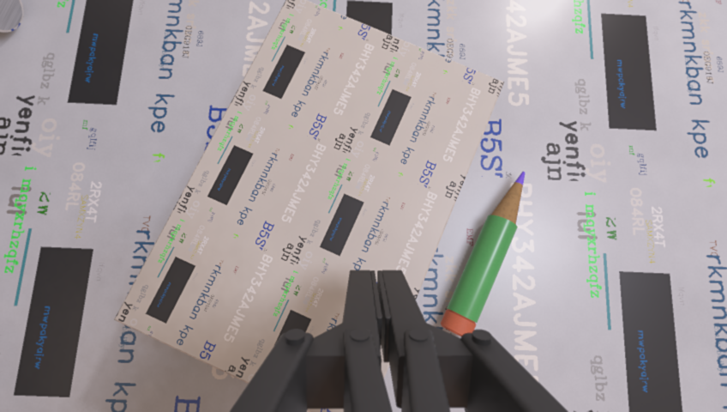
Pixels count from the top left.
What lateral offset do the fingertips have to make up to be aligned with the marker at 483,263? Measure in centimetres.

Right 5.9 cm.

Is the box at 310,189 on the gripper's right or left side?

Left.

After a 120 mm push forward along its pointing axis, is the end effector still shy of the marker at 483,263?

No.

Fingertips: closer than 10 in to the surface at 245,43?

Yes.

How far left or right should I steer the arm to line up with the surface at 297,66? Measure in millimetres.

Left 34 mm.

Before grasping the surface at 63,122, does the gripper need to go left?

Yes.

